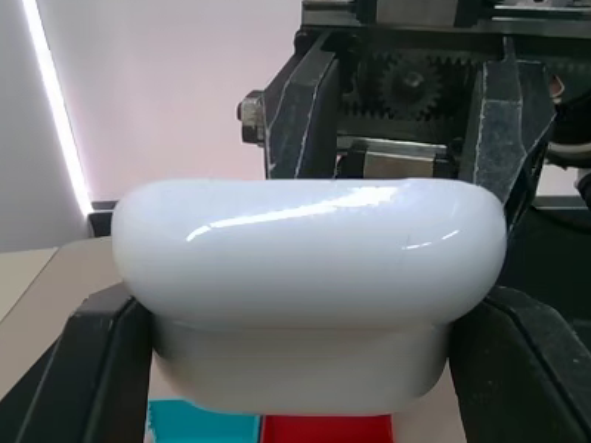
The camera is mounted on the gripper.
[request] The surface at <2, 313>: how much farther than the surface at <294, 349>? Round it.
[reply] 47 cm
[request] The surface at <426, 15>: how much farther than the surface at <117, 369>? Round it.
[reply] 7 cm
[request] Is it the case that the surface at <408, 105> is closer to the camera than the surface at <467, 228>? True or false?
[reply] false
[request] What is the depth value of the surface at <408, 291>? Round it.
[reply] 8 cm
[request] how far between the surface at <426, 15> and the surface at <408, 291>
Round it.
[reply] 9 cm
